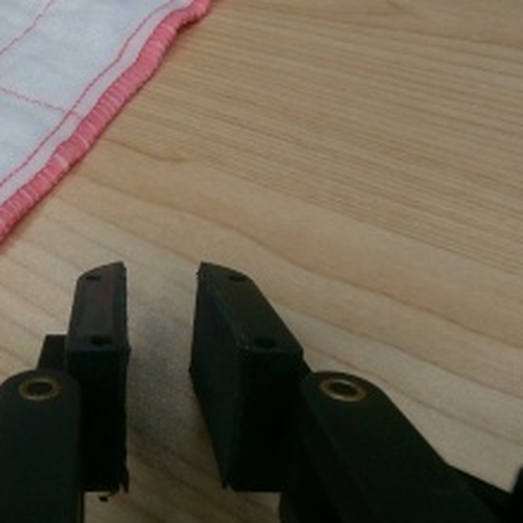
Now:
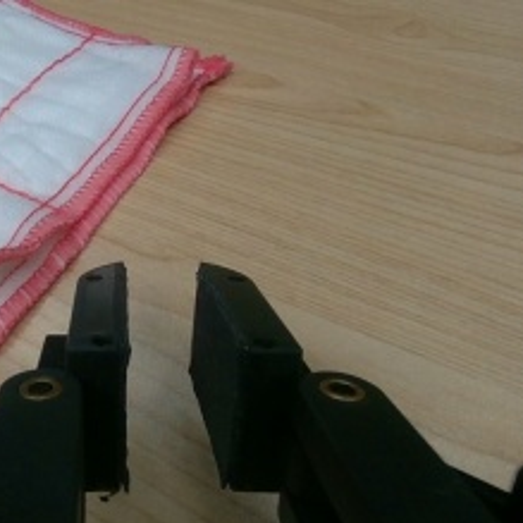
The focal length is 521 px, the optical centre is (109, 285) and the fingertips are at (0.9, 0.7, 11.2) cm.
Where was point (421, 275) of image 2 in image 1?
[455, 173]
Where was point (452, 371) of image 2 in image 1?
[488, 267]
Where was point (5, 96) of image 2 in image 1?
[22, 16]
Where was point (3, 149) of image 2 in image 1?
[19, 64]
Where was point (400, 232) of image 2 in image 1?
[432, 131]
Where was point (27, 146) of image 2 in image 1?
[42, 61]
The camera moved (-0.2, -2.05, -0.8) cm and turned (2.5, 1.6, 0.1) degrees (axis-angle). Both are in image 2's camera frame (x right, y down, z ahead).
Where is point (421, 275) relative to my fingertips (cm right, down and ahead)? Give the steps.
In image 1: (455, 173)
Lens distortion: small
With the camera's turn undone = (455, 173) rotated by (-2.5, -1.6, -0.1) degrees = (432, 198)
Disparity in y = 198 - 275 = -77 px
Pixels from centre = 198 - 285 = -87 px
Depth = (focal length · move down - pixels from centre · move ahead) / disparity = (521 · (-2.05) - (-87) · (-0.8)) / (-77) = (-1068.05 - 69.6) / (-77) = -1137.65 / (-77) = 14.8 cm
Right of the camera = (x - centre x) · depth / focal length = (421 - 109) · 14.8 / 521 = 8.9 cm
Down from the camera = (y - centre y) · depth / focal length = (275 - 285) · 14.8 / 521 = -0.3 cm
From the fingertips = (right, down, depth) - fingertips = (8.9, -0.3, 14.8) - (0.9, 0.7, 11.2) = (8.0, -1.0, 3.6) cm
Would the fingertips close on that exact spot? no
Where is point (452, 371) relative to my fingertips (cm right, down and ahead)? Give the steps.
In image 1: (488, 267)
Lens distortion: small
With the camera's turn undone = (488, 267) rotated by (-2.5, -1.6, -0.1) degrees = (466, 289)
Disparity in y = 289 - 371 = -82 px
Pixels from centre = 289 - 285 = 4 px
Depth = (focal length · move down - pixels from centre · move ahead) / disparity = (521 · (-2.05) - 4 · (-0.8)) / (-82) = (-1068.05 - (-3.2)) / (-82) = -1064.85 / (-82) = 13.0 cm
Right of the camera ≈ 8.7 cm
Down from the camera ≈ 2.2 cm
From the fingertips = (right, down, depth) - fingertips = (8.7, 2.2, 13.0) - (0.9, 0.7, 11.2) = (7.8, 1.5, 1.8) cm
Would the fingertips close on that exact spot? no
